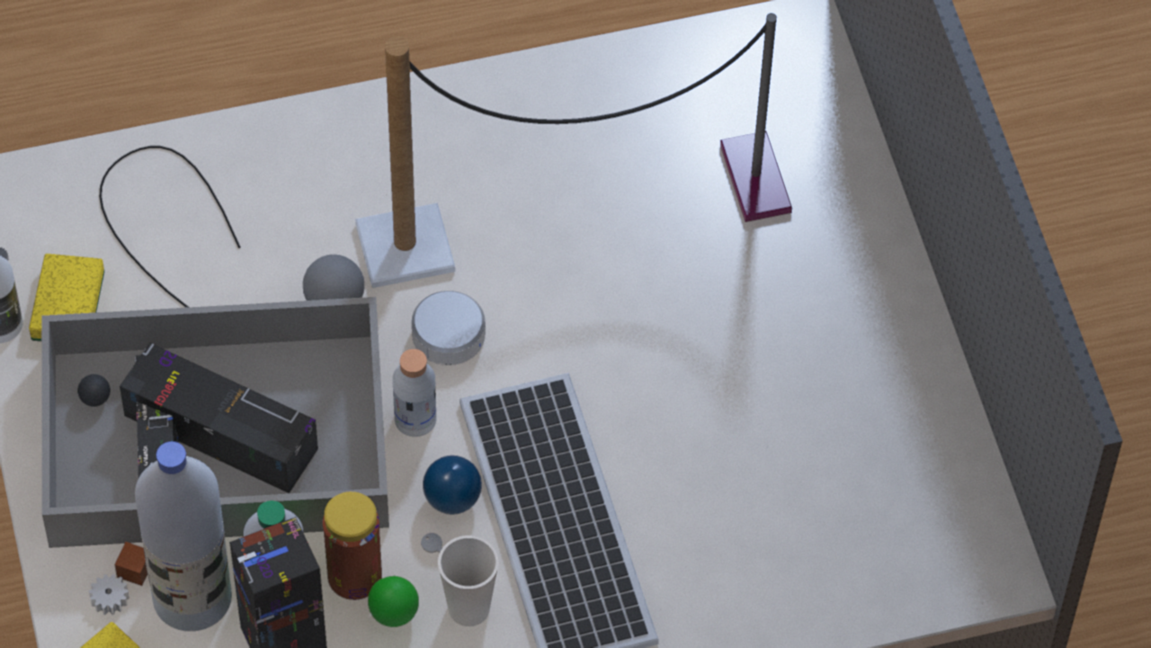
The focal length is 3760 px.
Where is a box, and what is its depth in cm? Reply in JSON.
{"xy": [223, 418], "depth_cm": 420.3}
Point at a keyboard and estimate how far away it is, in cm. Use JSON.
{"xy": [557, 517], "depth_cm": 420.5}
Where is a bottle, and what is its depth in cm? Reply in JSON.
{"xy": [183, 540], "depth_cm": 396.4}
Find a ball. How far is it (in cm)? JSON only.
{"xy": [93, 390], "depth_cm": 425.7}
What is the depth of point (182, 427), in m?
4.226
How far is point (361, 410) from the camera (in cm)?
428.8
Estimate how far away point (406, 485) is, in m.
4.240
